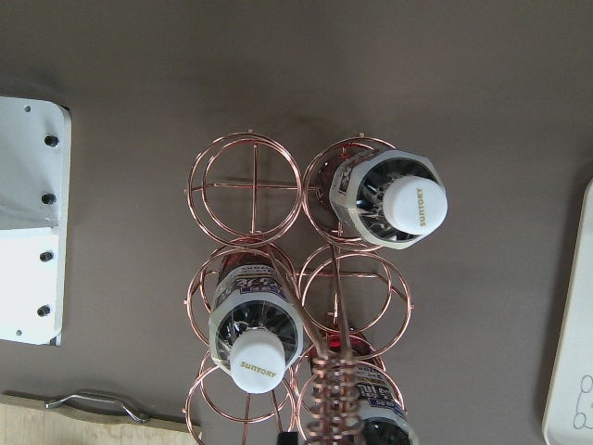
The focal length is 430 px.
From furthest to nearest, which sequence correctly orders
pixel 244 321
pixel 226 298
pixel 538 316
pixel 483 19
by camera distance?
pixel 538 316, pixel 483 19, pixel 226 298, pixel 244 321

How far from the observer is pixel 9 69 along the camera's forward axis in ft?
1.459

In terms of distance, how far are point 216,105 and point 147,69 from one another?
0.256 ft

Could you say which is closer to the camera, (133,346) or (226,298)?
(226,298)

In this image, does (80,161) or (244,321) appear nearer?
(244,321)

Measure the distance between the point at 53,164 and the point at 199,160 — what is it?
5.82 inches

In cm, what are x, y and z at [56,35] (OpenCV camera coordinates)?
(-24.5, -19.3, 43.8)

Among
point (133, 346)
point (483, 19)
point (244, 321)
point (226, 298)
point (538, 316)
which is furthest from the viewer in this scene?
point (133, 346)

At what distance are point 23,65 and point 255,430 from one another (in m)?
0.459

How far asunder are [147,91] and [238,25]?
11.3 cm

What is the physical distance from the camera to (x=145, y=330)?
469 mm

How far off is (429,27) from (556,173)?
0.622ft

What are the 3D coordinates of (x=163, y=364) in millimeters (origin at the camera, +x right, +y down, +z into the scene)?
(-146, 153, 472)

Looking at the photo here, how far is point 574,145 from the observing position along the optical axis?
419 millimetres

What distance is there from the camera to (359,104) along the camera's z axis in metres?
0.427

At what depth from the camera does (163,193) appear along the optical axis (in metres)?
0.450

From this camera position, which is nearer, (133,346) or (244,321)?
(244,321)

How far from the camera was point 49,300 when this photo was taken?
456 mm

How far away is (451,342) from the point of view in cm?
45.0

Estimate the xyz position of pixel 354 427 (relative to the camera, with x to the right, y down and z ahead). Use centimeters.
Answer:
(3.4, 11.9, 25.2)

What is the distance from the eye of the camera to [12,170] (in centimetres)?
43.6

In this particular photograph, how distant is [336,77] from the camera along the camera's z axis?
1.395ft

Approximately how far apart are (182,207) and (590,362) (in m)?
0.452
